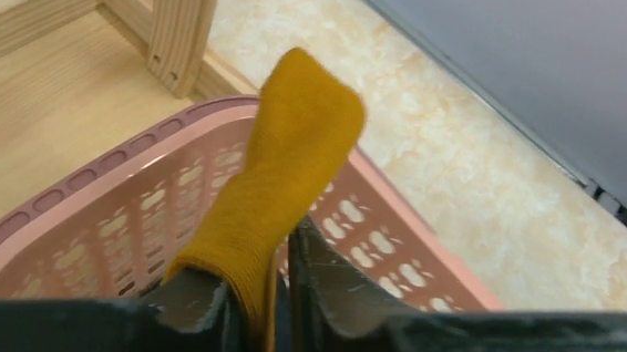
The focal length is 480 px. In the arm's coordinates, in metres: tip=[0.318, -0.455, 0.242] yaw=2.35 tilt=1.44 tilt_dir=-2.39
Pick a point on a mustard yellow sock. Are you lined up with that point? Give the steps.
Mustard yellow sock: pixel (310, 113)
Spot straight below the gripper: (271, 219)
Offset right in the image ≈ 0.005 m
Offset up in the image ≈ 0.021 m
Image right, in the arm's axes = (cos(yaw), sin(yaw)) = (cos(2.35), sin(2.35)) = (-0.703, 0.711)
Image up, in the arm's axes = (-sin(yaw), cos(yaw)) = (-0.711, -0.703)
Move = offset right · image right + offset up · image up = 0.005 · (-0.703, 0.711) + 0.021 · (-0.711, -0.703) = (-0.018, -0.011) m
Target = tip + move = (0.318, -0.455) + (-0.018, -0.011) = (0.300, -0.466) m
Length of the move = √((-0.018)² + (-0.011)²) = 0.021 m
Lined up (within 0.02 m)? 0.021 ≥ 0.02, so no
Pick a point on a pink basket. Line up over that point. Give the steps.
Pink basket: pixel (85, 242)
Spot straight below the gripper: (271, 219)
Offset right in the image ≈ -0.065 m
Offset up in the image ≈ 0.015 m (as if seen from straight overhead; perspective puts the point's pixel below the landing spot)
Image right, in the arm's axes = (cos(yaw), sin(yaw)) = (cos(2.35), sin(2.35)) = (-0.703, 0.711)
Image up, in the arm's axes = (-sin(yaw), cos(yaw)) = (-0.711, -0.703)
Move = offset right · image right + offset up · image up = -0.065 · (-0.703, 0.711) + 0.015 · (-0.711, -0.703) = (0.035, -0.057) m
Target = tip + move = (0.318, -0.455) + (0.035, -0.057) = (0.353, -0.512) m
Length of the move = √(0.035² + (-0.057)²) = 0.067 m
Lined up already (within 0.02 m)? 0.067 ≥ 0.02, so no
